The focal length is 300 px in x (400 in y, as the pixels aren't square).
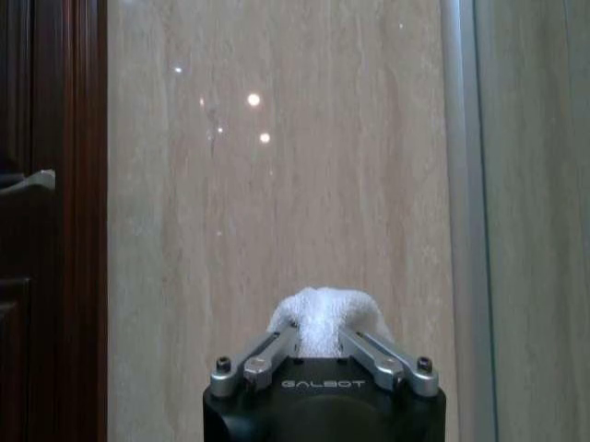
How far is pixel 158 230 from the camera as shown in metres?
0.422

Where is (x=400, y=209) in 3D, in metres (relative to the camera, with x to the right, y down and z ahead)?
(0.148, -0.017, 0.433)

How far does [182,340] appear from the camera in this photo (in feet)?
1.359

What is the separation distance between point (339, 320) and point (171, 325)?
1.053 feet

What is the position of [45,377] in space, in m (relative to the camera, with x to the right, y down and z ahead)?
(-0.411, 0.185, 0.483)

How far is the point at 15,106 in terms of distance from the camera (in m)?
0.518

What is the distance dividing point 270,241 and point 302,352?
0.880 ft

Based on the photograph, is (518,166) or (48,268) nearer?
(518,166)

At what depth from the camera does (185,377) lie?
1.350 feet

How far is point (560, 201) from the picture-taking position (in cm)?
43.3

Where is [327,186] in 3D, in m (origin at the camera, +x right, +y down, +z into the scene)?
(0.043, -0.042, 0.432)

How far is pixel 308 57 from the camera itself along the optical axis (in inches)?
17.44

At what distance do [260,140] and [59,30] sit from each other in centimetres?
30.7

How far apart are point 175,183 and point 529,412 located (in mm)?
545

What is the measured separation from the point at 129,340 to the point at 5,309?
0.887 ft

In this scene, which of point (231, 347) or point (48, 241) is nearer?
point (231, 347)

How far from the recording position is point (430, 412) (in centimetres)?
11.8

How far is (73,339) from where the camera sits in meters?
0.395

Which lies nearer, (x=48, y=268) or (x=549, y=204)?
(x=549, y=204)

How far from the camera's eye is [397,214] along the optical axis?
17.03 inches

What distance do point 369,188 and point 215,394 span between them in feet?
1.159
